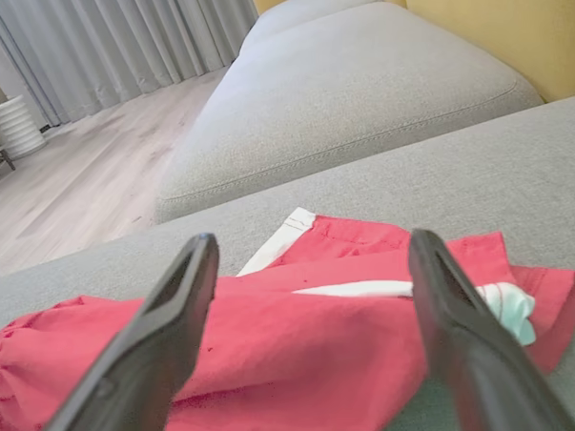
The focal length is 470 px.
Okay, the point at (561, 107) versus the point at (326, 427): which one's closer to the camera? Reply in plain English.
The point at (326, 427) is the nearer one.

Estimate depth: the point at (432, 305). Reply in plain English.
0.088 m from the camera.

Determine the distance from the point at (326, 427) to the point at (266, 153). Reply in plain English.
Somewhere around 0.484 m.

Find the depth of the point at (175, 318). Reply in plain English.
Approximately 0.083 m.

